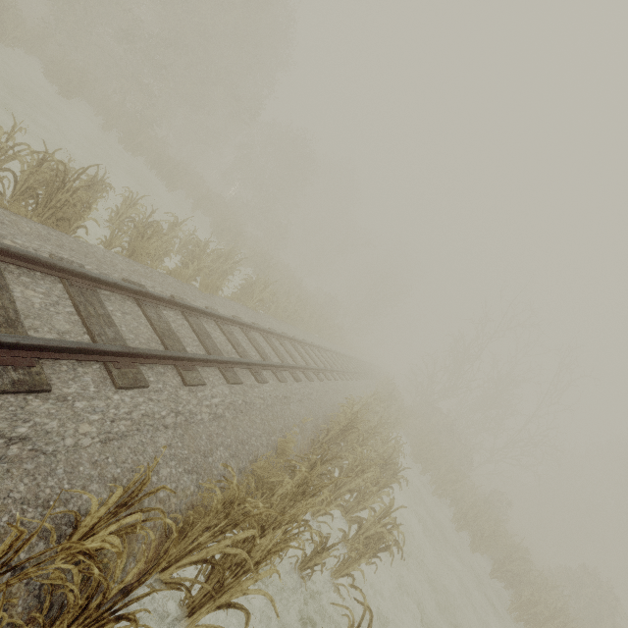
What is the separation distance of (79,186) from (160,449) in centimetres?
525

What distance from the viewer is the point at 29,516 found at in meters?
2.44

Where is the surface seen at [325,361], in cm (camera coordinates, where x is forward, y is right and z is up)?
(1546, 56, -234)

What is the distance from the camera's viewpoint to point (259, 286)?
1273 cm

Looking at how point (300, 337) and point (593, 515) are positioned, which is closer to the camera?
point (300, 337)

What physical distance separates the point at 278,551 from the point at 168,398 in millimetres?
2454

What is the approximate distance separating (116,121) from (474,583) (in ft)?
90.1

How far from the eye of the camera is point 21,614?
2.20 m

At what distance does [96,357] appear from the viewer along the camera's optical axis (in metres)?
3.83

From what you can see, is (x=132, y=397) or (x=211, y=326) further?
(x=211, y=326)

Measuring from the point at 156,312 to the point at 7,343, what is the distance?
2913 millimetres

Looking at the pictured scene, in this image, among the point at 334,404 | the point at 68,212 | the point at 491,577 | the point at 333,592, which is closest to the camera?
the point at 333,592

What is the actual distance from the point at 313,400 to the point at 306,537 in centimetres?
404

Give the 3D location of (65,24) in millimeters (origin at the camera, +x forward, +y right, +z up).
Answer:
(17125, -13566, 15814)

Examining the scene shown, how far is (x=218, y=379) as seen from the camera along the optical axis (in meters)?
5.94

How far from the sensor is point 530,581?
1343 cm

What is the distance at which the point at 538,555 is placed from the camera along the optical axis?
1137 inches

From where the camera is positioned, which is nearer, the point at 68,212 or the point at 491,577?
the point at 68,212

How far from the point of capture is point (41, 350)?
10.7 feet

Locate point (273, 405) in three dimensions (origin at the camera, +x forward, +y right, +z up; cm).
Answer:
(736, -95, -215)

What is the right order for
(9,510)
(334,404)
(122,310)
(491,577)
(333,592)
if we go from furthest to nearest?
(491,577)
(334,404)
(333,592)
(122,310)
(9,510)

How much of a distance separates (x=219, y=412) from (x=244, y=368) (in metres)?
1.79
